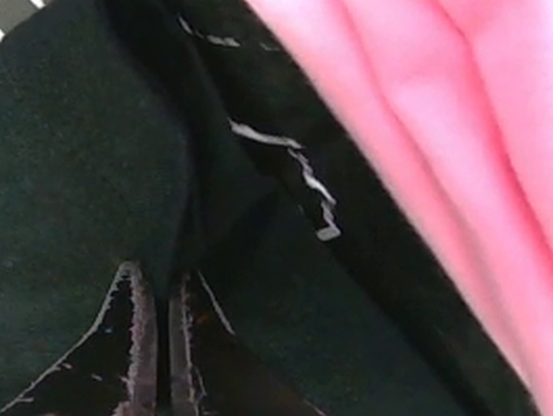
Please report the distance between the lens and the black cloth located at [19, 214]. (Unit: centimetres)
15.2 centimetres
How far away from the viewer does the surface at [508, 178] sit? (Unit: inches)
4.8 inches
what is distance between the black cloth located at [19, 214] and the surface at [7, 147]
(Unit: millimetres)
13 millimetres
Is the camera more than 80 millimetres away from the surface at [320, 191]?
yes
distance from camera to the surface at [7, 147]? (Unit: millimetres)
150 millimetres
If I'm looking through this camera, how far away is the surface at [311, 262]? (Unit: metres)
0.147 metres
